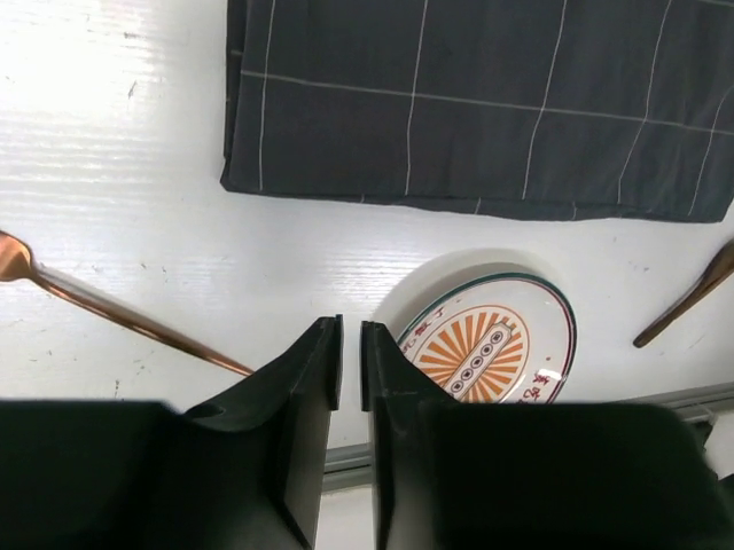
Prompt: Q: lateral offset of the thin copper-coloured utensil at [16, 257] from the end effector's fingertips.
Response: 18.6 centimetres to the left

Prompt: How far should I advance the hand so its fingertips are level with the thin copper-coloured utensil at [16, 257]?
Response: 8.0 centimetres

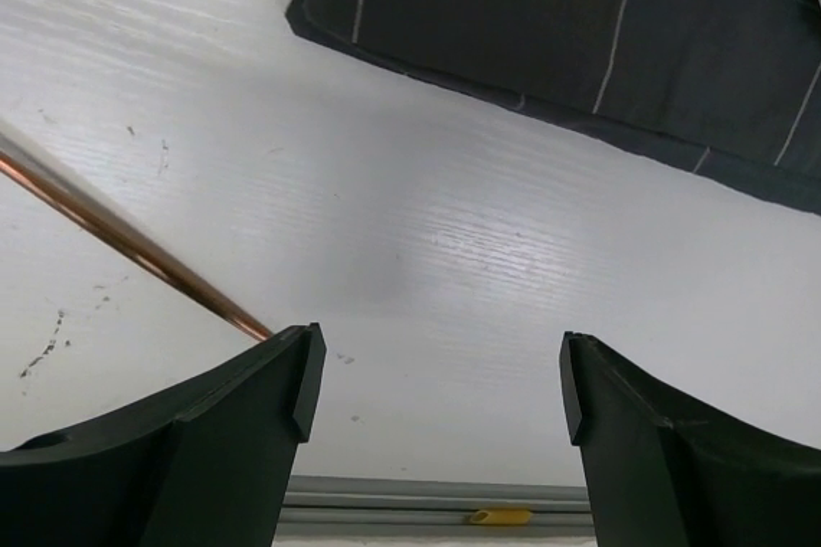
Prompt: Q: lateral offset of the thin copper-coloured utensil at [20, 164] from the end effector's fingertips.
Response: 14.6 centimetres to the left

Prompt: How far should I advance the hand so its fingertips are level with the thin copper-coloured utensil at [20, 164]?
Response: 6.9 centimetres

